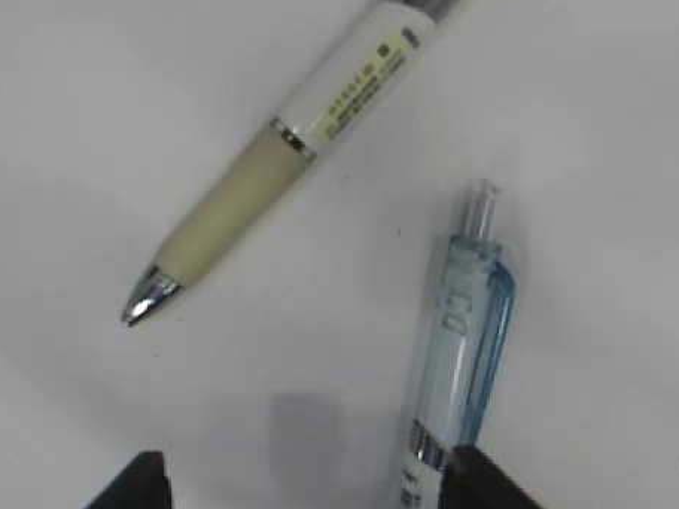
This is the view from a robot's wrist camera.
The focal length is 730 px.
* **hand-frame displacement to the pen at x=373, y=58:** 1.5cm to the right, 6.0cm up, 5.0cm forward.
